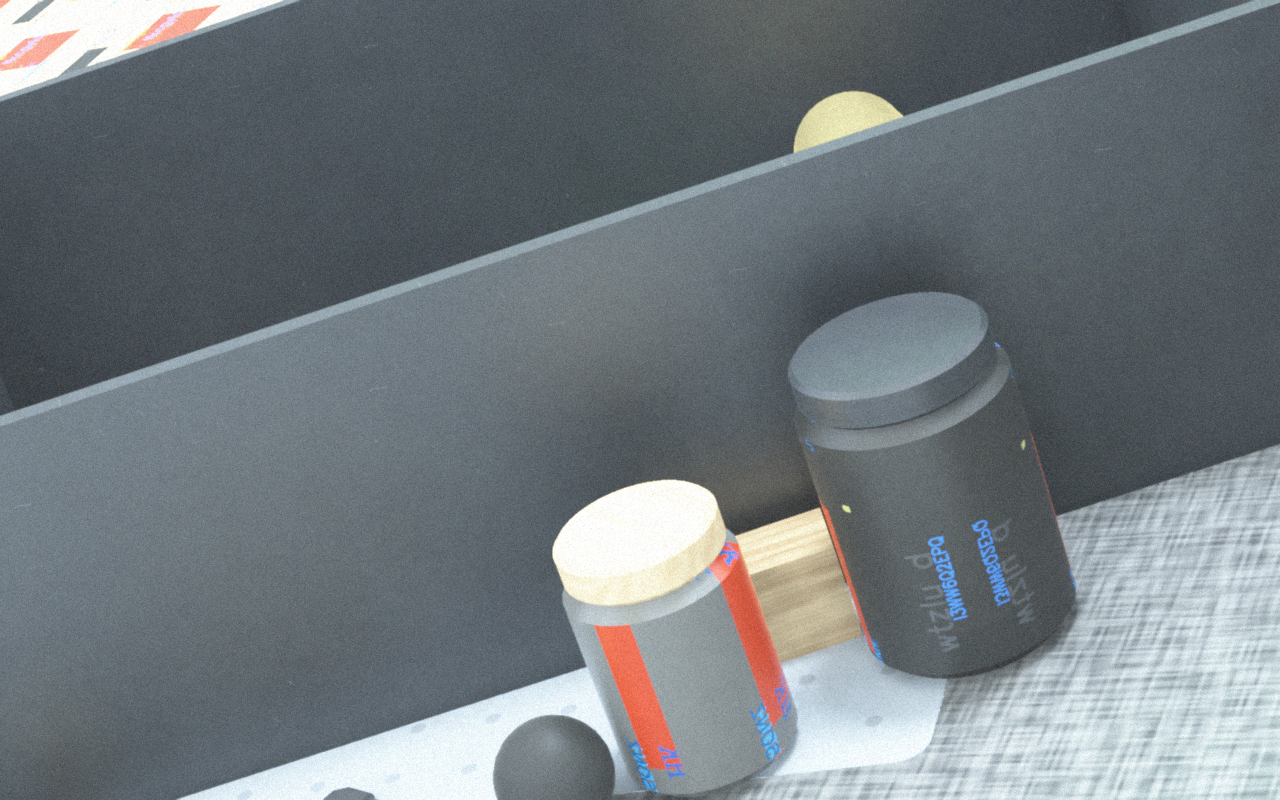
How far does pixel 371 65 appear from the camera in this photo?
4.826 ft

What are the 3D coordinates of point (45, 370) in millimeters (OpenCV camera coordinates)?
(-295, -15, 1523)

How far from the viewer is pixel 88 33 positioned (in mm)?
5434

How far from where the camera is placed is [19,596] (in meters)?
1.138

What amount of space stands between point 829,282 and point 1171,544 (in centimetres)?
15.7

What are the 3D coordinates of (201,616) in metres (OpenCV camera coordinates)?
(-0.164, 0.081, 1.148)

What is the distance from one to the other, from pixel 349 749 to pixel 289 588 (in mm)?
71

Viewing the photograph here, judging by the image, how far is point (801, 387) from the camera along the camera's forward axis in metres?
1.051

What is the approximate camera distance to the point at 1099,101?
109.1 centimetres

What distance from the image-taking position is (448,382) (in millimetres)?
1116

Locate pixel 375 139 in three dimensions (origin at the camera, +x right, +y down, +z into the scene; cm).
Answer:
(-12.8, -12.6, 148.7)

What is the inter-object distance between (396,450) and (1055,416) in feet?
0.803

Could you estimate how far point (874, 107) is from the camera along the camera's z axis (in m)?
1.387

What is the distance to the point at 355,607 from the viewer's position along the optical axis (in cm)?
115.2

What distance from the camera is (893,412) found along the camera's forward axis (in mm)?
1032

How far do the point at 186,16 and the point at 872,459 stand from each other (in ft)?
14.554

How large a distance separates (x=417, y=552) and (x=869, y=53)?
1.496 feet

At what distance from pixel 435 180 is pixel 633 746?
19.70 inches
